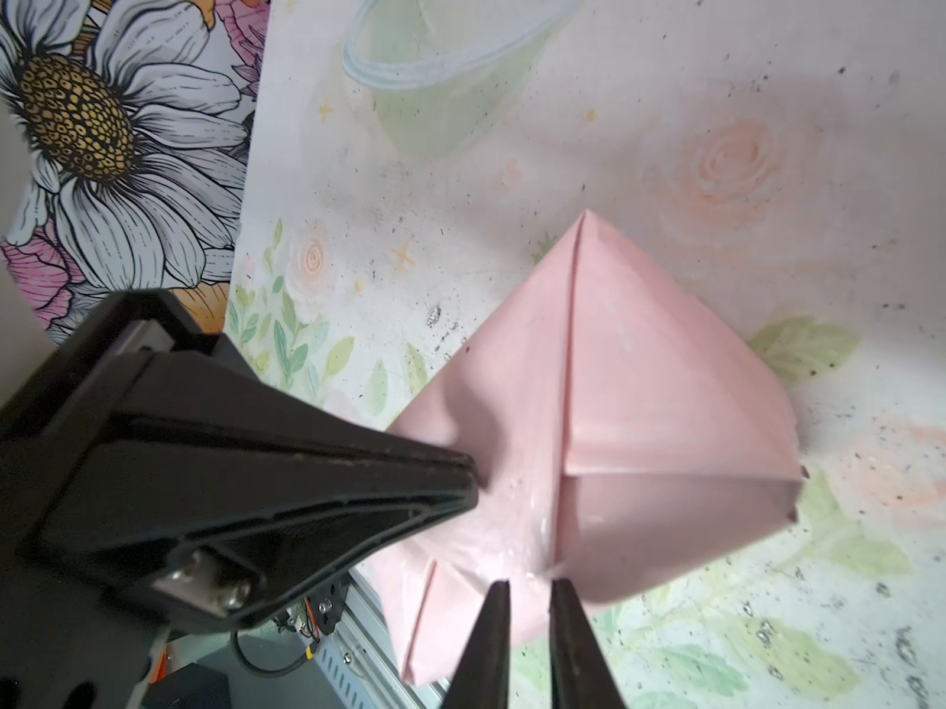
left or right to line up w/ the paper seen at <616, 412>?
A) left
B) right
B)
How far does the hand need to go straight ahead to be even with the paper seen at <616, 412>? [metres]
0.017 metres
